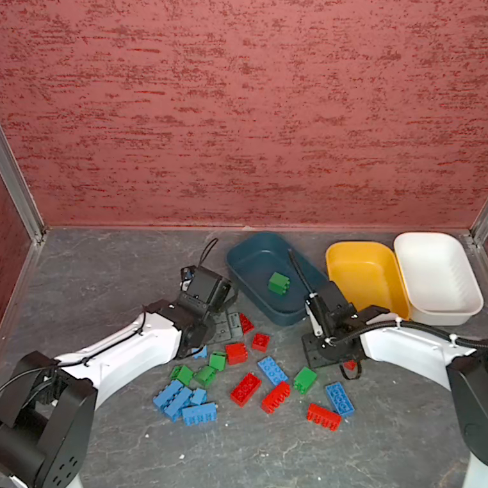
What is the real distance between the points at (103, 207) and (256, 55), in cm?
56.8
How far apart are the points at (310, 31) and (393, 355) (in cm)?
60.9
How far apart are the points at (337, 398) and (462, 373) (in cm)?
44.4
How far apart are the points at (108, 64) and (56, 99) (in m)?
0.15
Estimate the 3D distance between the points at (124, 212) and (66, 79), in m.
0.38
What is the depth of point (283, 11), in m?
0.83
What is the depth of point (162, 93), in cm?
96.2
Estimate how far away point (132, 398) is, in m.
0.94
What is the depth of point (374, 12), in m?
0.83
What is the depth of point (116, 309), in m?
1.09
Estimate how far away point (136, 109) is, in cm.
99.0
